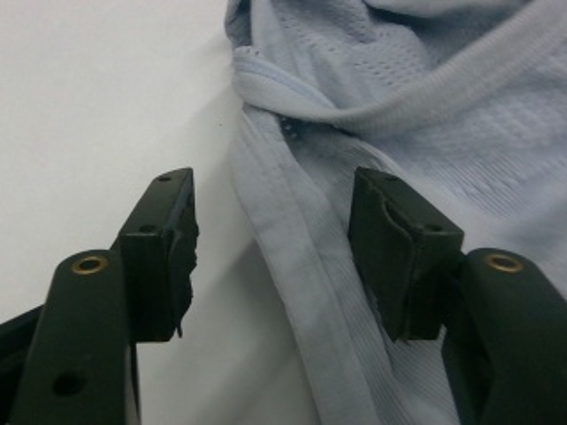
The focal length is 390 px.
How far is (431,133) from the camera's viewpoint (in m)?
0.114

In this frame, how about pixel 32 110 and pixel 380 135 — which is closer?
pixel 380 135

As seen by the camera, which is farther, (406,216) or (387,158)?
(387,158)

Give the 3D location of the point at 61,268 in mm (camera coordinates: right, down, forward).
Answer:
(-42, 11, 69)

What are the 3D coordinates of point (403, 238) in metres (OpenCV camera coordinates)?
(0.023, 0.005, 0.078)

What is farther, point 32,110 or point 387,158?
point 32,110

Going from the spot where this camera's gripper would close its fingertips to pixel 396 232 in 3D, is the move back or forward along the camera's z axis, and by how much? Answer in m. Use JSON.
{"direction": "back", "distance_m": 0.027}

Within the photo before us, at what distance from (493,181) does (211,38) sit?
0.129 m

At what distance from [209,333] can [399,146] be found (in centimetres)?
7.9

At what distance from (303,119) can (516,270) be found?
0.066 m

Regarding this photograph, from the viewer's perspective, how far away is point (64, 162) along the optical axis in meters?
0.138

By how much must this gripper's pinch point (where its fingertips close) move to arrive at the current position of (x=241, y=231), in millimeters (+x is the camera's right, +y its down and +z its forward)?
(-9, 11, 21)

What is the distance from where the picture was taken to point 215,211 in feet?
0.431

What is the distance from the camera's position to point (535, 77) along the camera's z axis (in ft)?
0.374

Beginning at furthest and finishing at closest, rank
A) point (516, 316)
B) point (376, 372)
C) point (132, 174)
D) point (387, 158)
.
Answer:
1. point (132, 174)
2. point (387, 158)
3. point (376, 372)
4. point (516, 316)

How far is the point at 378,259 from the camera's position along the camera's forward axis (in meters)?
0.088

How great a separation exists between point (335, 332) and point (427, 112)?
0.064 m

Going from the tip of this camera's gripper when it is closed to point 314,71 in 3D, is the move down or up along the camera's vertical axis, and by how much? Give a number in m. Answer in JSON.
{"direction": "up", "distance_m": 0.044}

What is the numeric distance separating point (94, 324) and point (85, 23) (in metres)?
0.170

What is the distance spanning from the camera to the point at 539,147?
0.116 m

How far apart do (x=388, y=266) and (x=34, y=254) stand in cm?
11.2

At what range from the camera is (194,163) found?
0.459ft

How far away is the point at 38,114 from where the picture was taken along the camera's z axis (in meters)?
0.148

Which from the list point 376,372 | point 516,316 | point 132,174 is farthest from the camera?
point 132,174

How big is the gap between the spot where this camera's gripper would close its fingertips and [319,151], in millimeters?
25

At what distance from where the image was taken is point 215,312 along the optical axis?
11.6 cm

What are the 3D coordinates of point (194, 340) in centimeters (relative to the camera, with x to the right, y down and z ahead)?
(-2.7, 3.8, 11.2)
